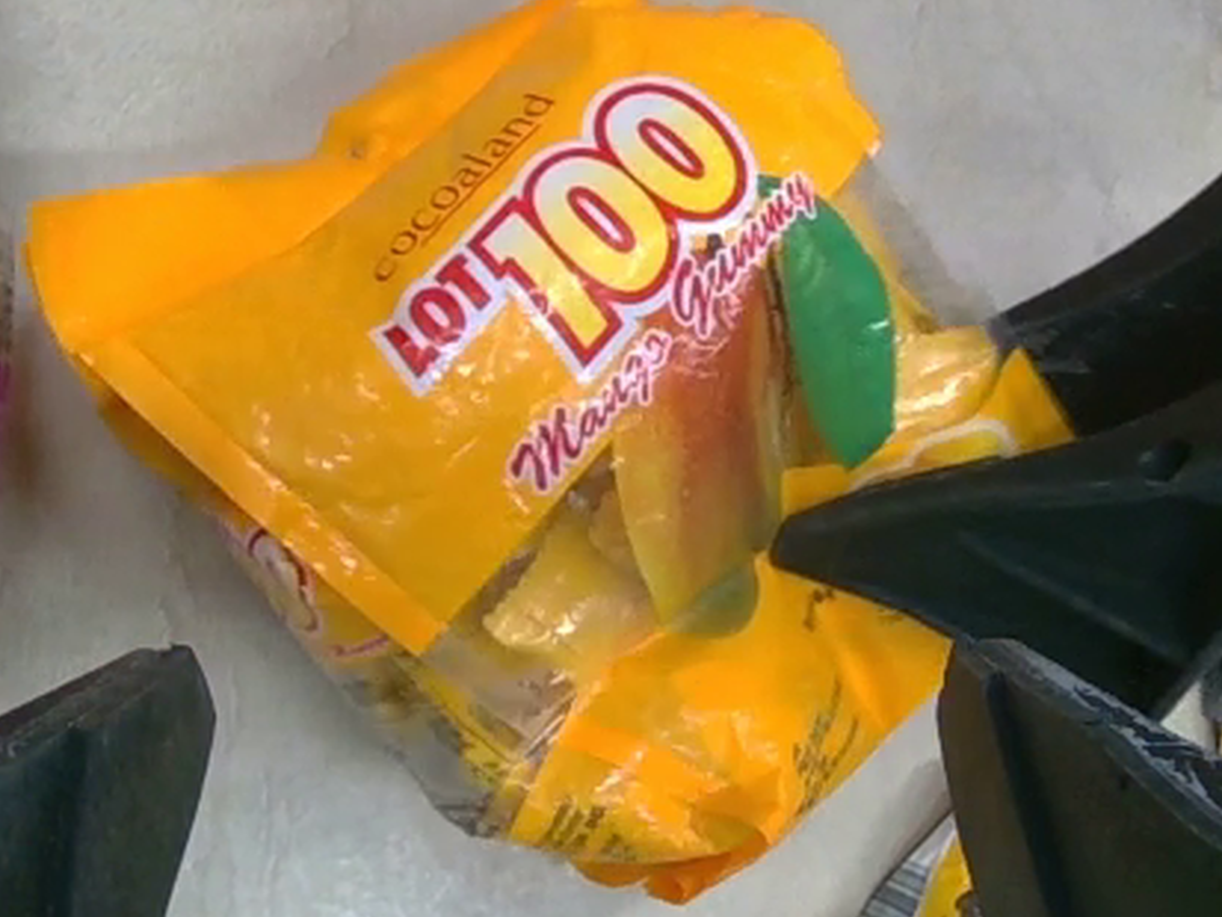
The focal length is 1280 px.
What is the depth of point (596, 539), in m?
0.21
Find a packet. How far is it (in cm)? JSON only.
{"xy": [507, 347], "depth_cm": 18.9}
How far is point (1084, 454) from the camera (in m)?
0.22
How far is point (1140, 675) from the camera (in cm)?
24.0
